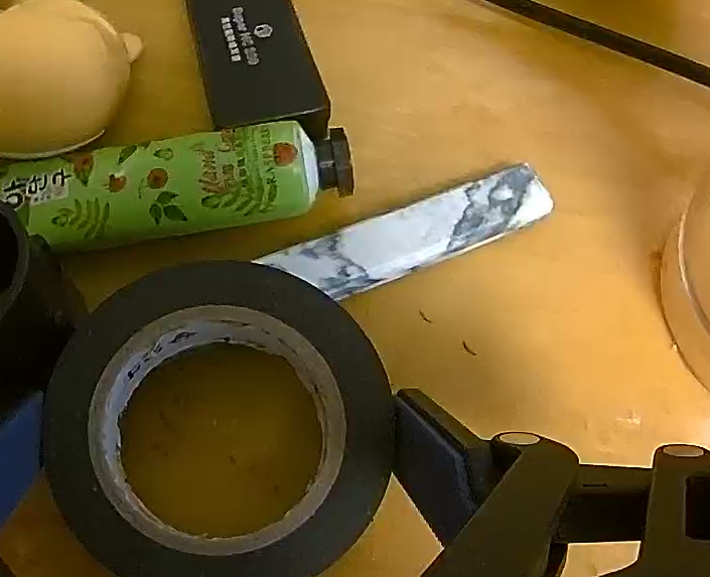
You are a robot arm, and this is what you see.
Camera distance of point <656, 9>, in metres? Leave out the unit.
0.243

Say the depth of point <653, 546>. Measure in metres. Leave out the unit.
0.072

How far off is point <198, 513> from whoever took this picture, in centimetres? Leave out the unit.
16.3

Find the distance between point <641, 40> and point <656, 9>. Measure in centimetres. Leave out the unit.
2.0

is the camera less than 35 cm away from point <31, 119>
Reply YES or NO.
YES.

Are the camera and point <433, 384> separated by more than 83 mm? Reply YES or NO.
YES.

